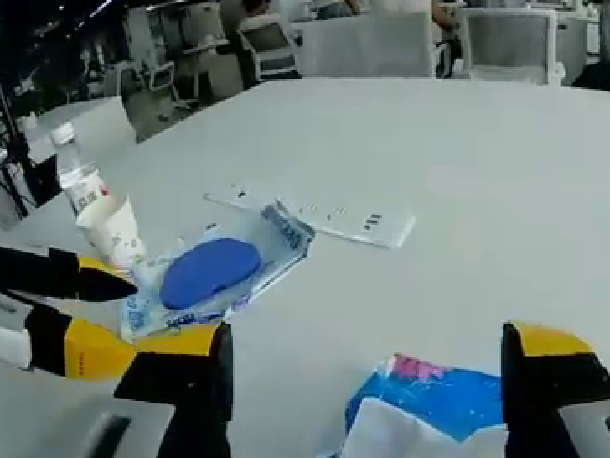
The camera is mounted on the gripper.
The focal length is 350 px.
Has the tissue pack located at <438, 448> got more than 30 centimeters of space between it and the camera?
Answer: No.
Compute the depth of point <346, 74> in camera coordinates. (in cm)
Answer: 111.8 centimeters.
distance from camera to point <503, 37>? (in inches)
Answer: 47.0 inches.
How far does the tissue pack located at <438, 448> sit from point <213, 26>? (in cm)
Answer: 605.7 centimeters.
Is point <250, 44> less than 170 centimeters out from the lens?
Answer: No.
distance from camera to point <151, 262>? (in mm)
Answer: 376 millimeters.
